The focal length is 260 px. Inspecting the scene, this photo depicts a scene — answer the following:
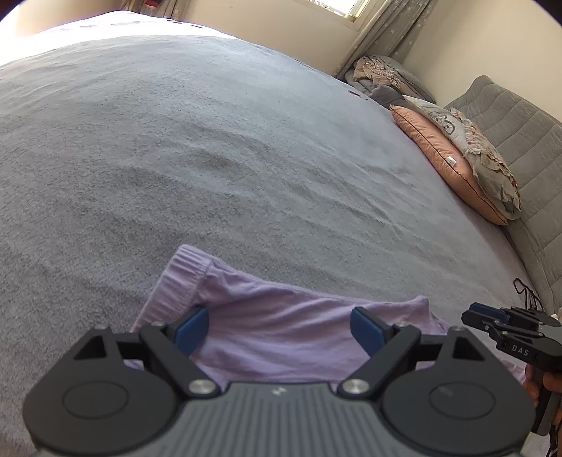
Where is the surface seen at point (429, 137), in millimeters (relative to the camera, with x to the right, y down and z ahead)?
(579, -426, 831)

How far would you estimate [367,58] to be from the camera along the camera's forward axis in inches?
67.53

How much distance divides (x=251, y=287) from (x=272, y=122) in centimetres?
32.2

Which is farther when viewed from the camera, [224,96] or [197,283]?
[224,96]

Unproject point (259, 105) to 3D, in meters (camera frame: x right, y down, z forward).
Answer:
(-0.036, -0.261, 0.432)

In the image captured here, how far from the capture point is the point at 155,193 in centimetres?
20.5

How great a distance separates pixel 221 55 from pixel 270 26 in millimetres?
1649

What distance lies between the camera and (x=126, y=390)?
0.051 m

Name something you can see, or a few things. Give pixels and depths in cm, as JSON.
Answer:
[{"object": "grey bedspread", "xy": [211, 158], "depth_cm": 26.7}]

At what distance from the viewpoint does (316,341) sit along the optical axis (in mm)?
180

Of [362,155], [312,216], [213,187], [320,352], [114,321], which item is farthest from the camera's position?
[362,155]

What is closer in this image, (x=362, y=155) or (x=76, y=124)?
(x=76, y=124)

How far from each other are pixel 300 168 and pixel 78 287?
0.288 m

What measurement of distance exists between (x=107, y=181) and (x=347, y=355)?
0.805ft

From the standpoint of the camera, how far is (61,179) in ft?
0.547

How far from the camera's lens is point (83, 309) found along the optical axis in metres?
0.126

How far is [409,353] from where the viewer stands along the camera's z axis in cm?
7.8

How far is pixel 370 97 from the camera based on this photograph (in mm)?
1490
